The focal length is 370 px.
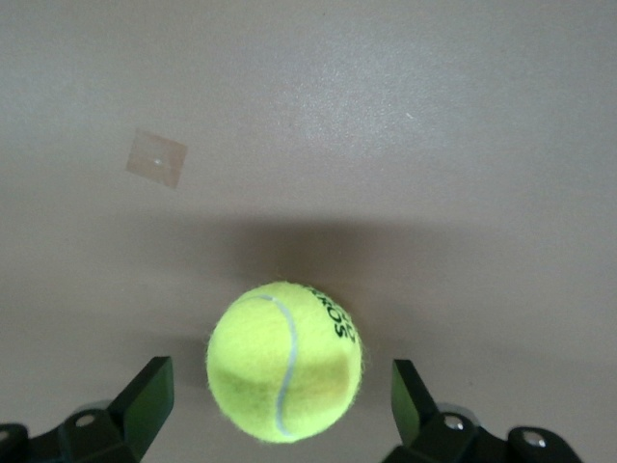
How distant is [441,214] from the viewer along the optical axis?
0.591ft

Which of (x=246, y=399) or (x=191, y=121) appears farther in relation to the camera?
(x=191, y=121)

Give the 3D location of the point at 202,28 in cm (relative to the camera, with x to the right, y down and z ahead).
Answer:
(-5.2, -9.8, 17.8)

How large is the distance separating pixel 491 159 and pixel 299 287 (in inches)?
4.24

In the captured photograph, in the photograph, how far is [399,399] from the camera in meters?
0.139

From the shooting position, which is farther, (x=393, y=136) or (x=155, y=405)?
(x=393, y=136)

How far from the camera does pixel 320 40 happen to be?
173mm

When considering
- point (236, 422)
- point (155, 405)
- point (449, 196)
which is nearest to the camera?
point (155, 405)

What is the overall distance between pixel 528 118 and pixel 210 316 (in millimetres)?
185

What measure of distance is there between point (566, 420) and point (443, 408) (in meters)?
0.061

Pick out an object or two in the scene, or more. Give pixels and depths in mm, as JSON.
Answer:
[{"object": "ball", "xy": [284, 360], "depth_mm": 149}]

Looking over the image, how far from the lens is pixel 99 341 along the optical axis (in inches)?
8.24

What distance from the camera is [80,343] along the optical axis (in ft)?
0.690

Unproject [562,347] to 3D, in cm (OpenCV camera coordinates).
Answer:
(12.5, 5.7, 18.3)

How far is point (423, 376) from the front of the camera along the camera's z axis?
7.60 inches

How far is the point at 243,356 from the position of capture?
0.499 feet

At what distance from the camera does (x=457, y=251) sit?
18.2 cm

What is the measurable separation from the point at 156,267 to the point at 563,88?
0.216 metres
